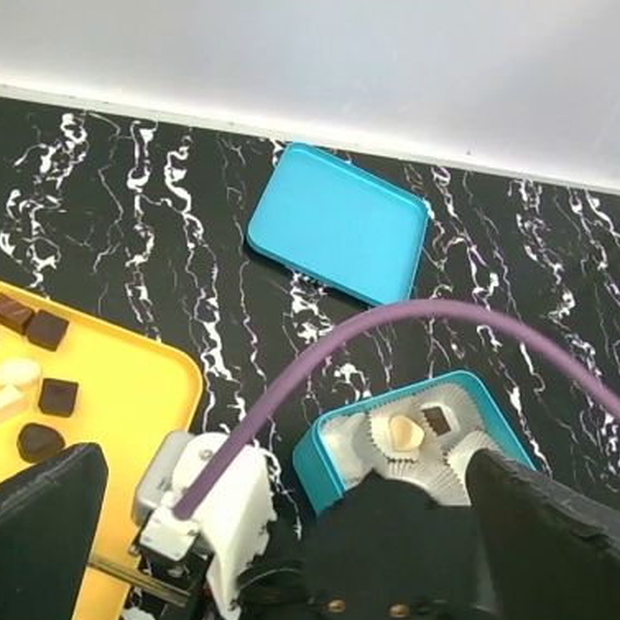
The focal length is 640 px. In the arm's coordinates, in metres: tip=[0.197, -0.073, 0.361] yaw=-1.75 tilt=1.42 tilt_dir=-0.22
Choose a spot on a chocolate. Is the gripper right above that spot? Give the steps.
Chocolate: pixel (5, 311)
Where the gripper would land: (171, 613)
Gap right in the picture ~ -0.137 m
Gap up in the picture ~ 0.257 m
Picture right, in the arm's axes = (cos(yaw), sin(yaw)) = (cos(-1.75), sin(-1.75)) = (-0.178, -0.984)
Picture up, in the arm's axes = (-sin(yaw), cos(yaw)) = (0.984, -0.178)
Move = gap right * picture right + gap up * picture up = -0.137 * (-0.178, -0.984) + 0.257 * (0.984, -0.178) = (0.277, 0.089) m
Goal = tip + move = (0.197, -0.073) + (0.277, 0.089) = (0.474, 0.016) m
Length of the move = sqrt(0.277**2 + 0.089**2) = 0.291 m
Lined up (within 0.02 m)? 0.291 >= 0.02, so no
